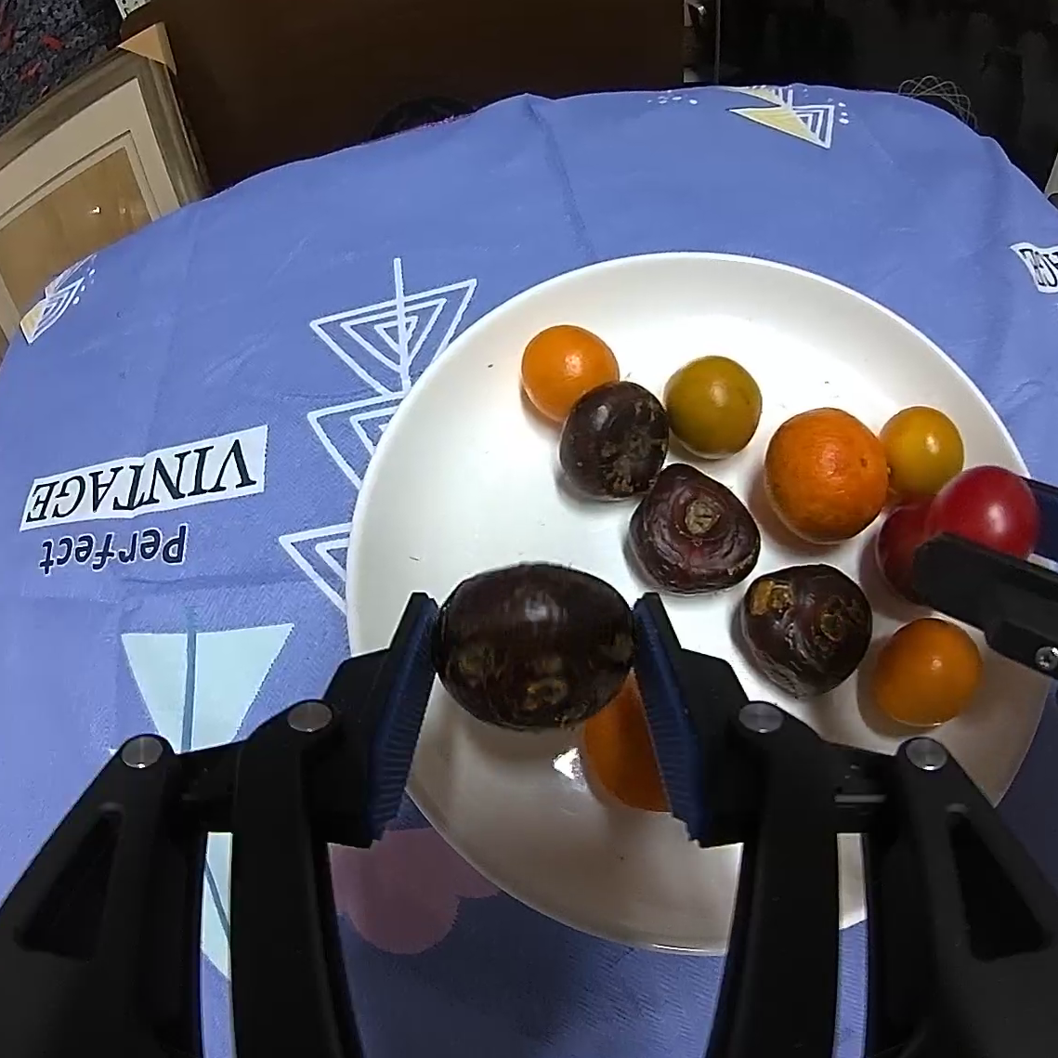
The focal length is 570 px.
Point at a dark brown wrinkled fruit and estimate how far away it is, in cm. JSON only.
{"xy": [537, 639], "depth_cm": 10.0}
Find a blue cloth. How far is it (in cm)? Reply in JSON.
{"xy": [253, 308], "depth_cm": 28.4}
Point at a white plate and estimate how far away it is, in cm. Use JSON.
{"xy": [459, 492], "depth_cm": 20.1}
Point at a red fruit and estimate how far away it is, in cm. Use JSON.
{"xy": [986, 505], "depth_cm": 9.4}
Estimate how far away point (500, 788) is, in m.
0.151
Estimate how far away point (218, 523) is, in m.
0.221
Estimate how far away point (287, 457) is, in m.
0.235
